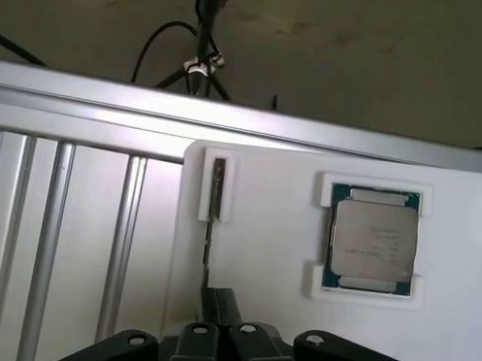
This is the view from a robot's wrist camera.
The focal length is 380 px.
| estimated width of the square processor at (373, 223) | 4.4 cm. |
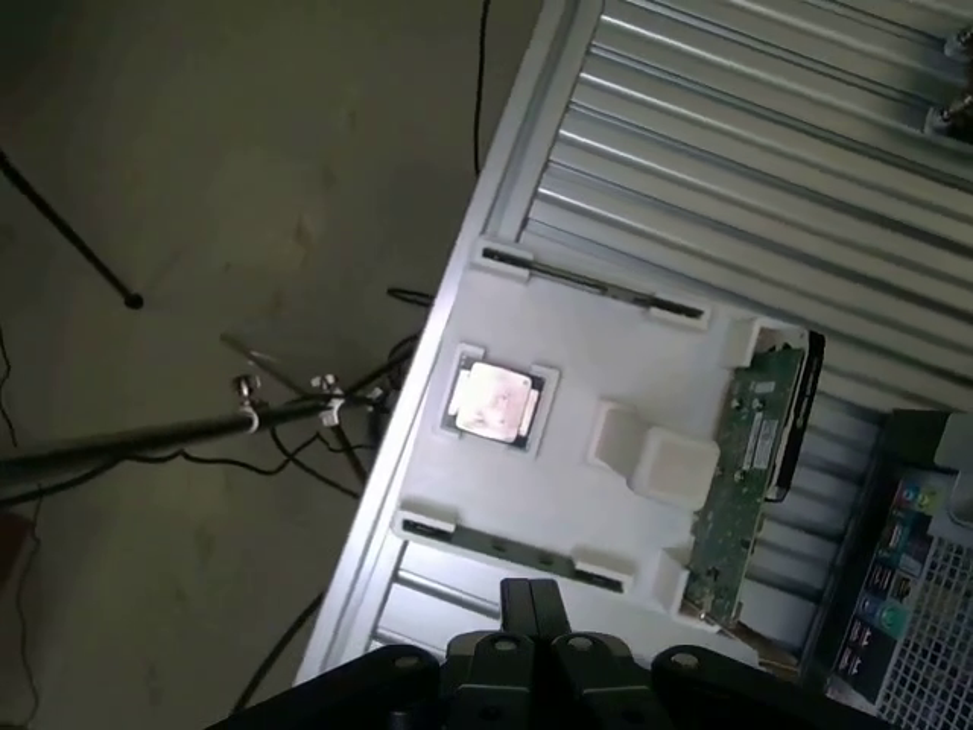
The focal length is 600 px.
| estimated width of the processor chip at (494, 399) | 5.1 cm. |
